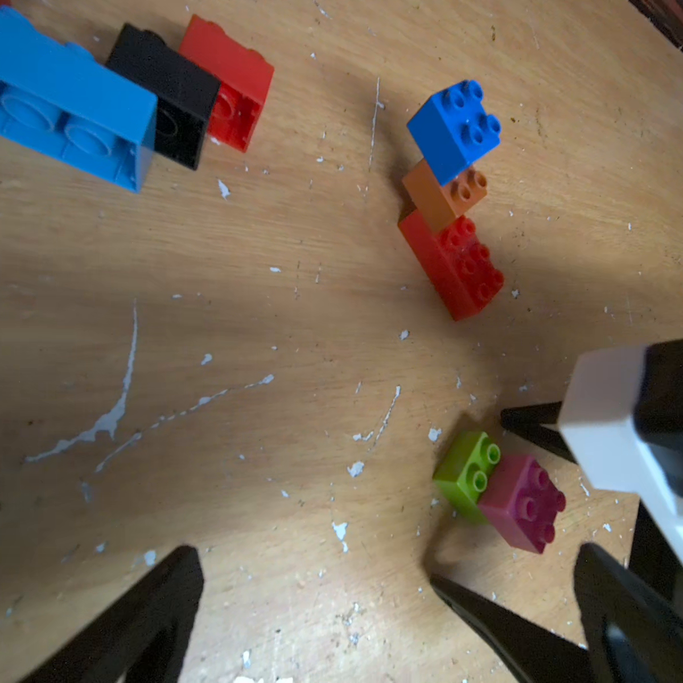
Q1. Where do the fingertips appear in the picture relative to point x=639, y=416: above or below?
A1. below

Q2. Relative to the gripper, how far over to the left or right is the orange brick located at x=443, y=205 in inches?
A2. 1.3 in right

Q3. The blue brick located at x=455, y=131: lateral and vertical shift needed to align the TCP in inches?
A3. 1.3 in right, 3.6 in up

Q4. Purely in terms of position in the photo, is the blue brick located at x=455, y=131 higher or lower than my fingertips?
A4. higher

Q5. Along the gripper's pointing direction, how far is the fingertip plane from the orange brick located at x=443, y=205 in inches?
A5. ~5.4 in

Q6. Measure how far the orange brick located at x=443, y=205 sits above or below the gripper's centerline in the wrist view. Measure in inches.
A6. 2.4 in up

